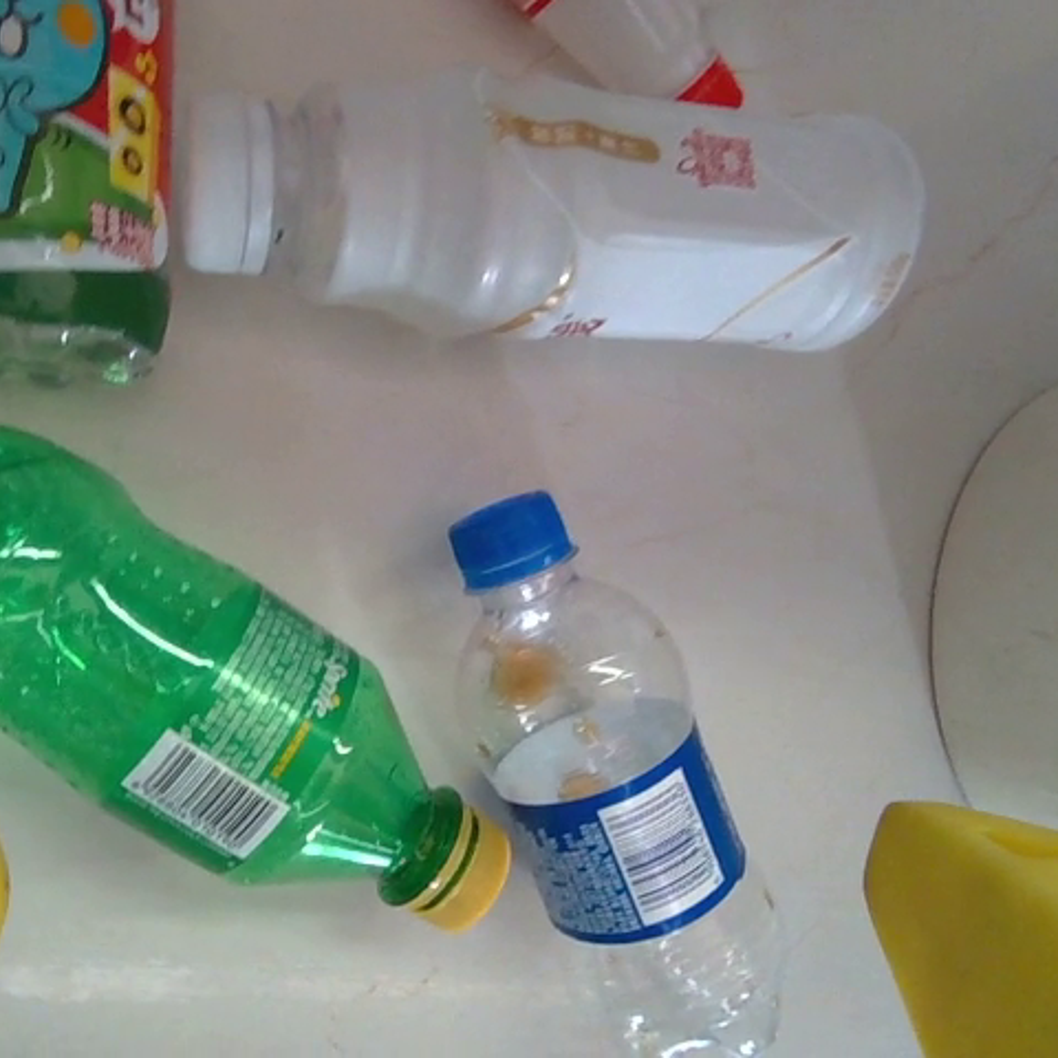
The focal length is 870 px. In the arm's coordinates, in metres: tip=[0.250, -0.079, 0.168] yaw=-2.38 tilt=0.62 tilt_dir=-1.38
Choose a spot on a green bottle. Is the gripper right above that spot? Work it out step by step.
Green bottle: at (133, 684)
Spot straight below the gripper: (274, 723)
Offset right in the image ~ -0.029 m
Offset up in the image ~ 0.009 m
Image right, in the arm's axes = (cos(yaw), sin(yaw)) = (cos(-2.38), sin(-2.38)) = (-0.724, -0.690)
Image up, in the arm's axes = (-sin(yaw), cos(yaw)) = (0.690, -0.724)
Move = offset right * image right + offset up * image up = -0.029 * (-0.724, -0.690) + 0.009 * (0.690, -0.724) = (0.027, 0.013) m
Goal = tip + move = (0.250, -0.079) + (0.027, 0.013) = (0.277, -0.066) m
Distance to move = sqrt(0.027**2 + 0.013**2) = 0.030 m
Lined up (within 0.02 m)? 0.030 >= 0.02, so no
